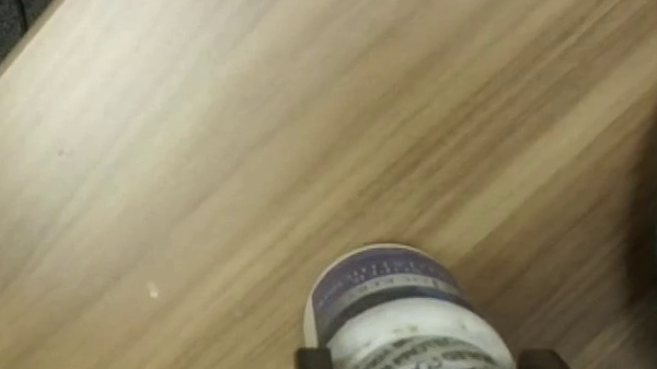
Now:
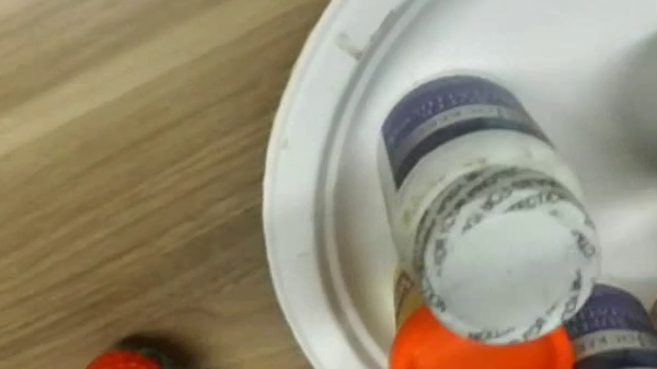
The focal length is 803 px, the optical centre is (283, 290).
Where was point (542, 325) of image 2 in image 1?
out of view
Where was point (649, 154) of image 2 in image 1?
out of view
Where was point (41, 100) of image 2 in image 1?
hidden
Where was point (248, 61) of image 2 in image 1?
[593, 174]
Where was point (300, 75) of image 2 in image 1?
out of view
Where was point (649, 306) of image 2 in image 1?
out of view
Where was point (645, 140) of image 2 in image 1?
out of view
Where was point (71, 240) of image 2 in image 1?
out of view
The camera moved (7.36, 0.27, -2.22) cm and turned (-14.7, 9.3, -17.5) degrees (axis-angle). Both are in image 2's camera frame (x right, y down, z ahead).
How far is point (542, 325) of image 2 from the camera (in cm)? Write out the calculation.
Same point in image 1: out of view, so can't triangulate
Depth by eye ≈ 18.2 cm
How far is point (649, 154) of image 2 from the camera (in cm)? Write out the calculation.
Same point in image 1: out of view, so can't triangulate
Depth by eye ≈ 24.8 cm
